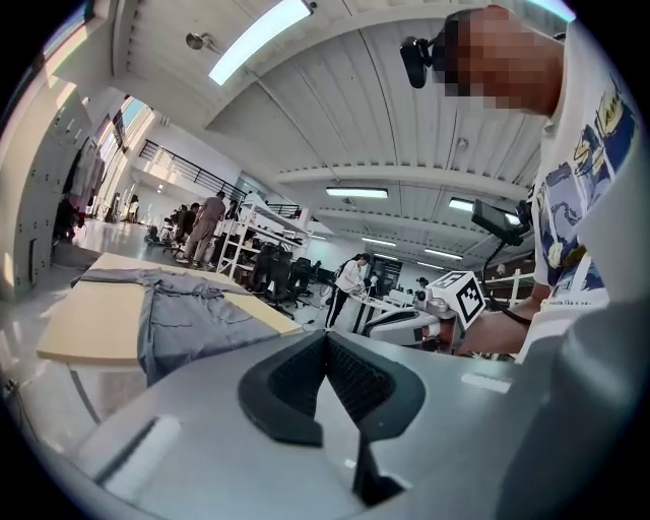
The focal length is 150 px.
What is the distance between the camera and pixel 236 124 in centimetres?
186.1

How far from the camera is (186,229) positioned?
283.2 centimetres

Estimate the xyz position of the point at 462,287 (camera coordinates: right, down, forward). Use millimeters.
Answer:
(204, 45, 174)

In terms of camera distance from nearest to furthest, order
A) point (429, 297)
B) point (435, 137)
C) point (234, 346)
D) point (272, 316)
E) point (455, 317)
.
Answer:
point (455, 317)
point (429, 297)
point (234, 346)
point (272, 316)
point (435, 137)

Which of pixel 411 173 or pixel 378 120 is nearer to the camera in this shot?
pixel 378 120

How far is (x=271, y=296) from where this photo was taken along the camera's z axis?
2.308m

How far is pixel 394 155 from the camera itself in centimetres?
184.6

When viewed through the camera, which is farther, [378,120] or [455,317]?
[378,120]

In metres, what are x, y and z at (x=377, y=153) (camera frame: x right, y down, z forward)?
(0.811, -1.523, 1.931)

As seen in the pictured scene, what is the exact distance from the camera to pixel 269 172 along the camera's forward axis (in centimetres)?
314.8

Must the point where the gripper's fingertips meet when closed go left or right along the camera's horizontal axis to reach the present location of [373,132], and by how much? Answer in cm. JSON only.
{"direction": "right", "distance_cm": 64.3}

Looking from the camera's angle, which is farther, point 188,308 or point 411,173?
point 411,173

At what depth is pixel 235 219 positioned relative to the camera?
2858mm

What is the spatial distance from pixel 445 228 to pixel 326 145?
129.68 inches

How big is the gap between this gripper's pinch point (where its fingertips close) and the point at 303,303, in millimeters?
3883

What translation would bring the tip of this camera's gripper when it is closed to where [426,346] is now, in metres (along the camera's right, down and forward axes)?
(0.152, 0.085, 0.080)

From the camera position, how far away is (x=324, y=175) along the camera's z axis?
2634mm

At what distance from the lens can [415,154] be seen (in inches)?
65.67

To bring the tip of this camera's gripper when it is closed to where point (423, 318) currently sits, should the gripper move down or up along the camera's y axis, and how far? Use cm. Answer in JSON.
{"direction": "down", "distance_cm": 3.7}

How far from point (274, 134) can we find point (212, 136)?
3.798 ft

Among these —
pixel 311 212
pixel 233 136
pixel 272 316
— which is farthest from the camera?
pixel 311 212

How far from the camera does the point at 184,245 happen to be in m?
3.027

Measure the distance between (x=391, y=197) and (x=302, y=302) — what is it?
3220mm

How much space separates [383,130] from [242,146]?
2561mm

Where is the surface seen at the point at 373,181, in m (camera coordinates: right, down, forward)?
(0.964, -1.436, 2.637)

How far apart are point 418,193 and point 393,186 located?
49.8 centimetres

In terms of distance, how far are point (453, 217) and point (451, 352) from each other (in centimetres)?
382.0
